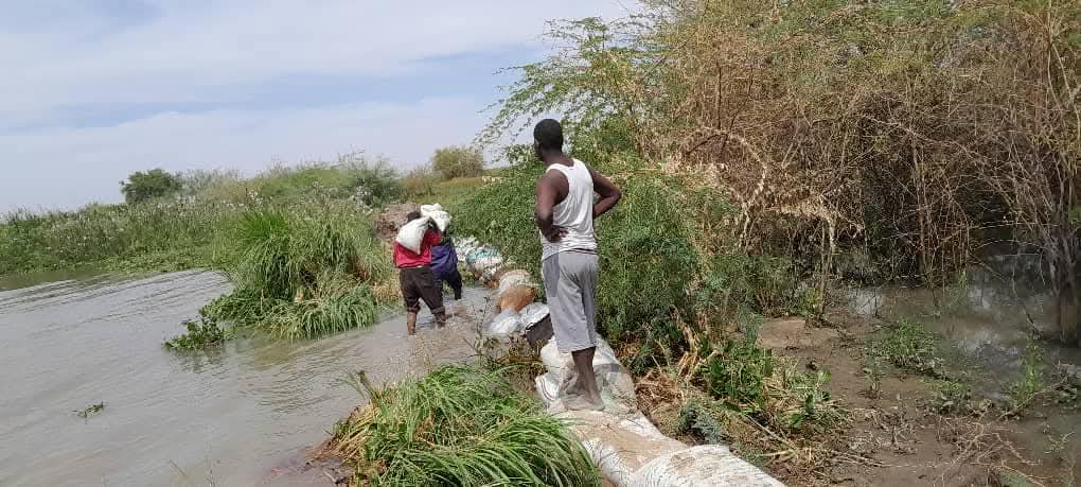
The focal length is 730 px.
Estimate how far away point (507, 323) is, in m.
6.754
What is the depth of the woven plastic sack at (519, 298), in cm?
737.5
